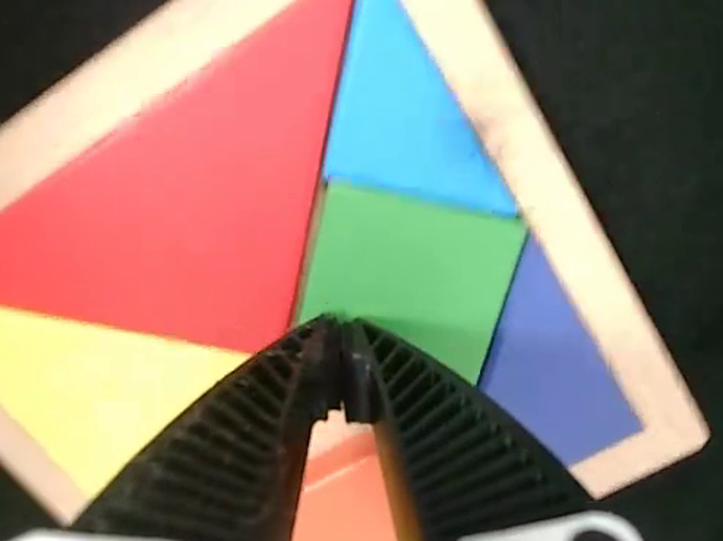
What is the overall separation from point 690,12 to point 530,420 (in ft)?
0.253

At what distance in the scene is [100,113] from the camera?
10.5 cm

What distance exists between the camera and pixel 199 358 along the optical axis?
12.4 centimetres

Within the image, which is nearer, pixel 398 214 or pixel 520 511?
pixel 520 511

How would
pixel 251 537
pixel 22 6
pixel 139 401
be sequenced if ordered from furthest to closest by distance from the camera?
1. pixel 139 401
2. pixel 22 6
3. pixel 251 537

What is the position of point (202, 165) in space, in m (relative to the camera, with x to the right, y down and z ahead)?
(-0.026, -0.017, 0.109)

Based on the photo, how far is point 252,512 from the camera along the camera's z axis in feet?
0.283

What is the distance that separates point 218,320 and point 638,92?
8.2 centimetres

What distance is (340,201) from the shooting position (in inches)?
4.43

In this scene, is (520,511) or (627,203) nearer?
(520,511)

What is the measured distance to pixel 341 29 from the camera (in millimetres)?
100

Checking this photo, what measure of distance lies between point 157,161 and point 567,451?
93mm

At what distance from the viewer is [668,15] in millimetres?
102

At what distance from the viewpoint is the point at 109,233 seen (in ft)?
0.373

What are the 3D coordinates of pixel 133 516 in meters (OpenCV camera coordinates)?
(-0.028, 0.031, 0.086)

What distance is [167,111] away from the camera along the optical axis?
10.5 cm

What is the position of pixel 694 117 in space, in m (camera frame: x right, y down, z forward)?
(0.055, -0.025, 0.108)

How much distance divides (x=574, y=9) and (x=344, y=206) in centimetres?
4.8

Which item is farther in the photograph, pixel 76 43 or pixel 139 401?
pixel 139 401

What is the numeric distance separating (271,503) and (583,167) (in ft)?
0.239

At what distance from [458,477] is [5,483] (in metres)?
0.099

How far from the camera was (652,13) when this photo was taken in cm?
10.2

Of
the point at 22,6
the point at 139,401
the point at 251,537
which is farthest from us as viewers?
the point at 139,401
